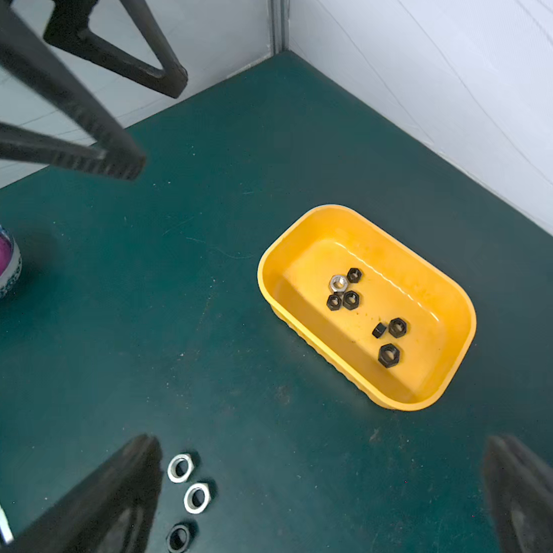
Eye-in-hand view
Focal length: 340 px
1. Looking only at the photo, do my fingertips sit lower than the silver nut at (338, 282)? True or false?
true
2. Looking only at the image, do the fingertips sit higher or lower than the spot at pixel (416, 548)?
higher
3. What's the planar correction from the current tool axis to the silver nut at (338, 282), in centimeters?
right by 2.7 cm; down by 14.6 cm
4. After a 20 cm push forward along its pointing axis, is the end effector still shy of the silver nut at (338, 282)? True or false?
true
